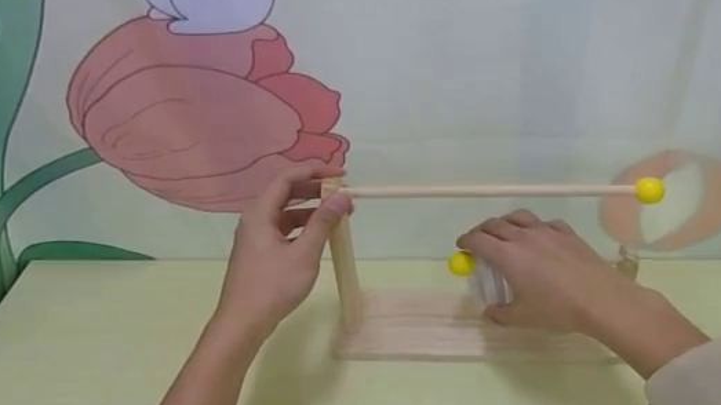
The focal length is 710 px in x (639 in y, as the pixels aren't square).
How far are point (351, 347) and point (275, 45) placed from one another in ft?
1.013

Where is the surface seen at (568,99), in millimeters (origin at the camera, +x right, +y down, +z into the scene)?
(185, -102, 615)

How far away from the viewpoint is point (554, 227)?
1.889 ft

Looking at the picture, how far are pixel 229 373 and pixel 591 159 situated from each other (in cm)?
38.7

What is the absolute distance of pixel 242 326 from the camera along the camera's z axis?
502 millimetres

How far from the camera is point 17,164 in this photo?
2.410 ft

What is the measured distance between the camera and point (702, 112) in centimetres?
61.2

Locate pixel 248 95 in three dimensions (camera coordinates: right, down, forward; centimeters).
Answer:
(-9.5, -10.3, 64.4)

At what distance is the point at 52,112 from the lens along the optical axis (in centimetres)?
67.1

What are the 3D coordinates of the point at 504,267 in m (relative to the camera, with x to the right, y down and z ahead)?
(0.114, 0.057, 0.552)

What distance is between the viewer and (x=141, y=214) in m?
0.963

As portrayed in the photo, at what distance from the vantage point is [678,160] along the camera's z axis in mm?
649

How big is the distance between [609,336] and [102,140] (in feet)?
1.596

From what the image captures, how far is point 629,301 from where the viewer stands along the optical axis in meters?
0.474

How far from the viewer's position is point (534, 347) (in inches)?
25.46

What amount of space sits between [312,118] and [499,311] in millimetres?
254

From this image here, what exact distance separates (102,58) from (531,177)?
39.0cm
